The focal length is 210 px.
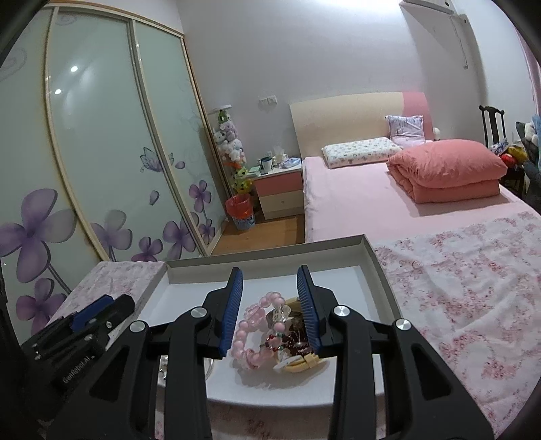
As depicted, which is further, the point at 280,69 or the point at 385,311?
the point at 280,69

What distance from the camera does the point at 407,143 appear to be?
145.3 cm

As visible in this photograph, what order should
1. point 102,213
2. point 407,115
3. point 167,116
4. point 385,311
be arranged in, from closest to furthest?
point 385,311 < point 102,213 < point 167,116 < point 407,115

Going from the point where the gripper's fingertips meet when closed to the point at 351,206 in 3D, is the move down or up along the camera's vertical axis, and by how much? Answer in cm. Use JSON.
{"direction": "up", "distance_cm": 10.4}

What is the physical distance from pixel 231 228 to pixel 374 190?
1418 mm

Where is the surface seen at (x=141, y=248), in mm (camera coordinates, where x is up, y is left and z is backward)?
(-170, 762, -1059)

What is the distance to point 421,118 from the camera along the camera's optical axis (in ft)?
4.85

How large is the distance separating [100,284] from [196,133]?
69.11 inches

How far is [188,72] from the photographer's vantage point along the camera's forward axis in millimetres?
1650

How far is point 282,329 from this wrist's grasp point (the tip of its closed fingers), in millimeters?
68

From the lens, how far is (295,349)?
15.8 cm

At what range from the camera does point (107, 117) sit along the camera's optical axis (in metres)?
0.82

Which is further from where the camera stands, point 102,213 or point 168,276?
point 102,213

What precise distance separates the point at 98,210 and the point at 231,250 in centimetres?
114.3

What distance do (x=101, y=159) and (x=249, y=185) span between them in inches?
54.56

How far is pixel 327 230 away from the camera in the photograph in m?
0.90

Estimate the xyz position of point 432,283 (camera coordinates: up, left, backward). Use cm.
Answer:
(-7.7, -19.8, -18.8)

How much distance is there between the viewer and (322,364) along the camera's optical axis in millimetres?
157

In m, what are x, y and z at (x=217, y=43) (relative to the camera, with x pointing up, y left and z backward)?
(1.824, 0.544, -1.538)

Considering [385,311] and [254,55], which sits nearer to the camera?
[385,311]

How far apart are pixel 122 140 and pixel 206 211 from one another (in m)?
1.00

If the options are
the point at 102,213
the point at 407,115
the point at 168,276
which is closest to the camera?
the point at 168,276

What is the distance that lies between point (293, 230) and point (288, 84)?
1.39 meters

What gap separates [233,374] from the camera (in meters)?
0.17

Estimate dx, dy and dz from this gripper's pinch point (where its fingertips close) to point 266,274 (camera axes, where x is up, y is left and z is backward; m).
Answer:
(-0.041, 0.006, -0.160)

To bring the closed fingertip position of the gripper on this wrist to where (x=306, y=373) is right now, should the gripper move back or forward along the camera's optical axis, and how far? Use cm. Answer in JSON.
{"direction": "forward", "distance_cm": 2.3}

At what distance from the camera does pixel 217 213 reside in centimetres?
202.8
